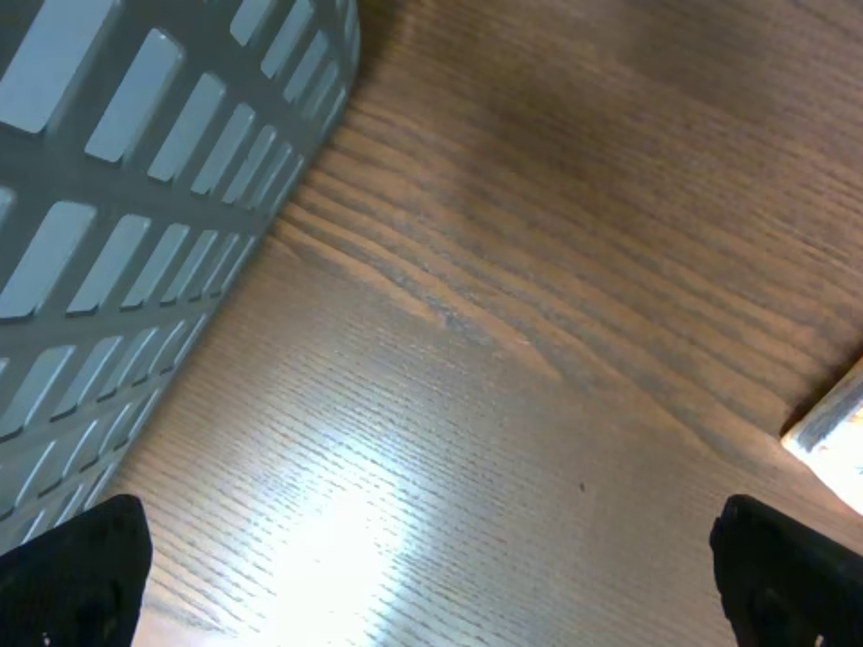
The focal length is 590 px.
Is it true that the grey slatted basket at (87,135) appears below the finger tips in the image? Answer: no
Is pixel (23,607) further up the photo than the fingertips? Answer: no
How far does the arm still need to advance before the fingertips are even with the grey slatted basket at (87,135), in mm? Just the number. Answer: 49
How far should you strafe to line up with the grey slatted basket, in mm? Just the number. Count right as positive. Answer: -67
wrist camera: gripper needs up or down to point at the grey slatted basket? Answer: up
